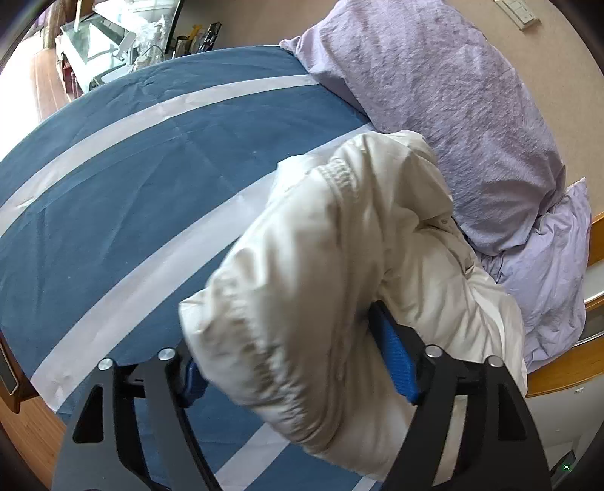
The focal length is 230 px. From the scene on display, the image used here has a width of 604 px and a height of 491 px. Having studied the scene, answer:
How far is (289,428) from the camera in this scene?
7.3 centimetres

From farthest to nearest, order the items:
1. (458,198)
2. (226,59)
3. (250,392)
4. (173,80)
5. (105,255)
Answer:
(458,198), (226,59), (173,80), (105,255), (250,392)

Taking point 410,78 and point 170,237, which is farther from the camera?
point 410,78

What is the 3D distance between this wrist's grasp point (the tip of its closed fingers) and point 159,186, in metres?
0.121

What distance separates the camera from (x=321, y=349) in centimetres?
7.8

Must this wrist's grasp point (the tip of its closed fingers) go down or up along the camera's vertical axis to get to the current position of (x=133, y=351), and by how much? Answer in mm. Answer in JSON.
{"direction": "down", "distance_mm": 23}

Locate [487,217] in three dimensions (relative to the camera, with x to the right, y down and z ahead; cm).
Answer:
(30.0, -4.6, 28.8)

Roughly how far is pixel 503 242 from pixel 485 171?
0.481 feet

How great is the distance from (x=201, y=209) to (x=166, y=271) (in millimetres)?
47

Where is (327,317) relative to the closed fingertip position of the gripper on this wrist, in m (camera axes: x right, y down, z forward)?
(0.010, -0.009, -0.050)

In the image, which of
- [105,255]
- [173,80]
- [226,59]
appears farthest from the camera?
[226,59]

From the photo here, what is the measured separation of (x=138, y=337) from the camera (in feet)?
0.323

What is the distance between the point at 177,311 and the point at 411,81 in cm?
34.4

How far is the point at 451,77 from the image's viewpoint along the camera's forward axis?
0.654 feet

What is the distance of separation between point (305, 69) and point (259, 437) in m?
0.415

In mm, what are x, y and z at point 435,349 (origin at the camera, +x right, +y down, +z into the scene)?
(50, 38, 71)

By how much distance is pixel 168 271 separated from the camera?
0.396 feet

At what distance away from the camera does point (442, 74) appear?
20.2 centimetres

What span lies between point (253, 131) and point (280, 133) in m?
0.027

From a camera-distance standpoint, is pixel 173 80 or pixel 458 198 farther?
pixel 458 198

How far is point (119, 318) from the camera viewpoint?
0.318 feet

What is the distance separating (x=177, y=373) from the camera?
0.211ft

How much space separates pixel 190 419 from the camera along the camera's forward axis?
92mm

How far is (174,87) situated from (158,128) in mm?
64

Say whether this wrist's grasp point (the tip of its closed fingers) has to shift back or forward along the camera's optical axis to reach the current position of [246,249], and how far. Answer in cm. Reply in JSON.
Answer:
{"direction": "back", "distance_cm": 5.2}

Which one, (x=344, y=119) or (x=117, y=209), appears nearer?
(x=117, y=209)

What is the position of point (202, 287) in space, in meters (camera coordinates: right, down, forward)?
(-0.058, 0.024, 0.128)
